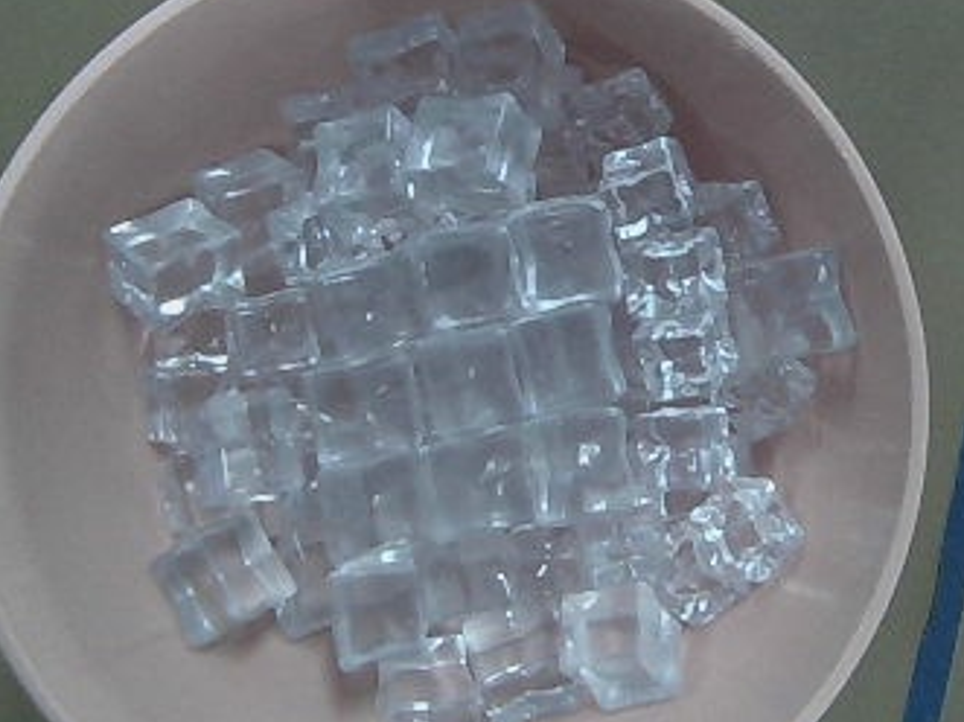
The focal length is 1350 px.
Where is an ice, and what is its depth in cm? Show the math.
Location: (222, 574)
Endpoints: (169, 604), (272, 549)
Apparent size = √((272 - 169)² + (604 - 549)²) = 117 px
Actual size ≈ 2.7 cm
Depth = focal length × actual size / apparent size = 1350 × 2.7 / 117 = 31.2 cm
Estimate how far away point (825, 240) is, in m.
0.308
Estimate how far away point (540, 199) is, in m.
0.320
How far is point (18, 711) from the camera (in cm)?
36.7
